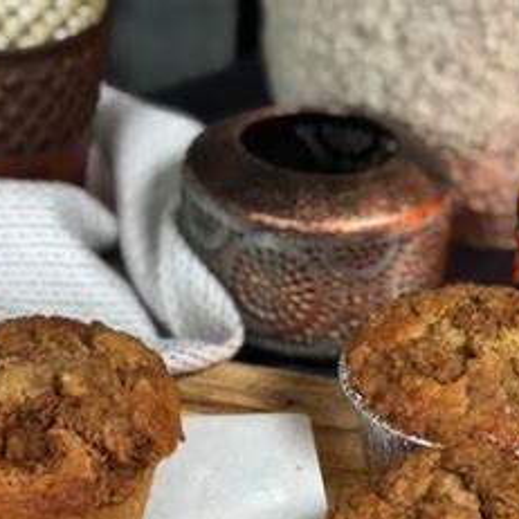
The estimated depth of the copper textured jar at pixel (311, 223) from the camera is 72.6 cm.
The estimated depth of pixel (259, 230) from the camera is 73.0 cm.
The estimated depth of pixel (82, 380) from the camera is 61.1 cm.
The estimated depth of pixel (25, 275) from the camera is 75.4 cm.
